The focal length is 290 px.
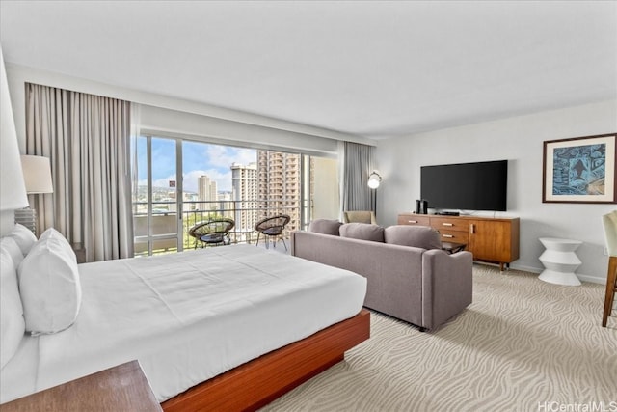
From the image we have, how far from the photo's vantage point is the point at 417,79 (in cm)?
299

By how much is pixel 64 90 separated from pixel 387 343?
3.98 meters

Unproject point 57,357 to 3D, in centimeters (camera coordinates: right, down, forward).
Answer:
(-91, 55, 104)

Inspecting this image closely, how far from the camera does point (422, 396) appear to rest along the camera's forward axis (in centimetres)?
170

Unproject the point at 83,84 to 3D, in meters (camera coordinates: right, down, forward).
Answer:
(-2.34, -1.26, 3.00)

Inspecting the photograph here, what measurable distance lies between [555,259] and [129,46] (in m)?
5.22

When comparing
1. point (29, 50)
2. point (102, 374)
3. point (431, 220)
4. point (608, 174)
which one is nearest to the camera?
point (102, 374)

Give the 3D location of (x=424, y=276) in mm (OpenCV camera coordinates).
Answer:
(942, 571, 2342)

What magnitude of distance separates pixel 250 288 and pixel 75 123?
287 cm

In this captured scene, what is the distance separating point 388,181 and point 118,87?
4.97 metres

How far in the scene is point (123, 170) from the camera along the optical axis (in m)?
3.38

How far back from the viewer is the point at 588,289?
136 inches

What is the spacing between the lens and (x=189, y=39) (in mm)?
2223

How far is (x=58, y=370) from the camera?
1015 mm

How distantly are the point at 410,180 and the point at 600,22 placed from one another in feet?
12.9

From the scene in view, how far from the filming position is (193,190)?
4.45 metres

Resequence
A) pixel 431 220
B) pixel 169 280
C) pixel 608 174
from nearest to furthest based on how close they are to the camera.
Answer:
pixel 169 280
pixel 608 174
pixel 431 220

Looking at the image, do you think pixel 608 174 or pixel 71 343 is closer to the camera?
pixel 71 343

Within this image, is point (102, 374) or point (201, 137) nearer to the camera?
point (102, 374)

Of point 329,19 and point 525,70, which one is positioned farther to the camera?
point 525,70

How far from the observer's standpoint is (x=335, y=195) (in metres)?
6.18

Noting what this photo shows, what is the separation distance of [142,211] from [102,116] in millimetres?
1257

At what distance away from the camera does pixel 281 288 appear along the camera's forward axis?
1727 millimetres
